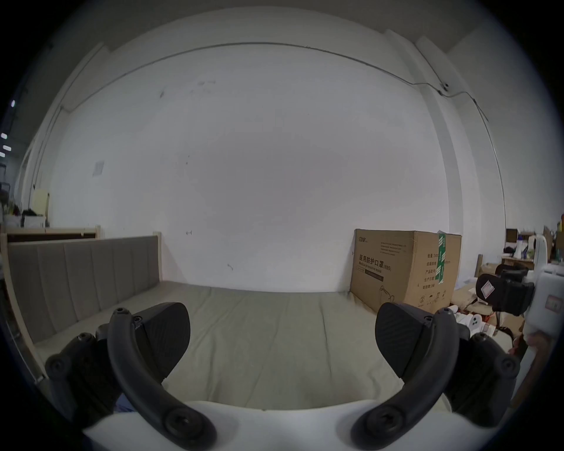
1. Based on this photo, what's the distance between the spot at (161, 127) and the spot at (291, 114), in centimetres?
Roughly 120.2 cm
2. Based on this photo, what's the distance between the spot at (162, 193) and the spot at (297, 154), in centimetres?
Roughly 112.0 cm
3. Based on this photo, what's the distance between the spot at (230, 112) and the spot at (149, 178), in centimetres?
Roughly 89.3 cm
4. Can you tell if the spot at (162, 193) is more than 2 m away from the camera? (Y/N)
N
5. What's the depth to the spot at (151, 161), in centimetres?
Roughly 108.9 cm
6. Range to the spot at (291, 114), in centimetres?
Roughly 120.8 cm
